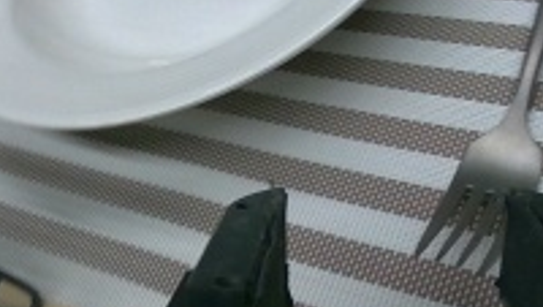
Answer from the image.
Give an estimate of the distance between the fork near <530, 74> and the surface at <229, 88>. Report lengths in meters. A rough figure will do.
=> ~0.09 meters
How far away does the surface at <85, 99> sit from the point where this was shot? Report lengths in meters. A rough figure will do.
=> ~0.20 meters
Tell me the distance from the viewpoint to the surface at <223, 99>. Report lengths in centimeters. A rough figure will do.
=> ~22 centimeters
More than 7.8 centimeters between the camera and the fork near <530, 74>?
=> yes
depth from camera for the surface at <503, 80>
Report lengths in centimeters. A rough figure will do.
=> ~19 centimeters
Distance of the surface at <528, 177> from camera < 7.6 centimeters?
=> no
